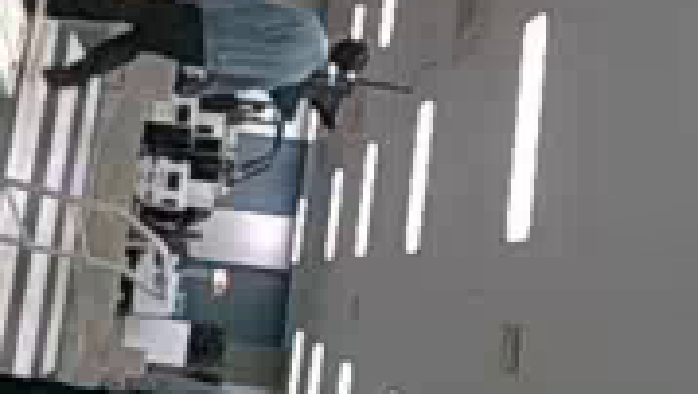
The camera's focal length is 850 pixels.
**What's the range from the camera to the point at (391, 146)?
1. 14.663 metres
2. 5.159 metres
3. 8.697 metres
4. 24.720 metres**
3.

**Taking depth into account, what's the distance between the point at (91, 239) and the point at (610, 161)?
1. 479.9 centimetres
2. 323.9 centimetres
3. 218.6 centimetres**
1.

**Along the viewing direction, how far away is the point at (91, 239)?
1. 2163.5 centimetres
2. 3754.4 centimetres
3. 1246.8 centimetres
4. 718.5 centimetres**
4.

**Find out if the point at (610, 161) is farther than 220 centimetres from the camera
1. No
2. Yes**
2.

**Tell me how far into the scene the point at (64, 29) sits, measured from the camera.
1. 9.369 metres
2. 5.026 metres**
2.

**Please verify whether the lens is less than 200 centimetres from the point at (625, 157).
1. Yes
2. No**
2.

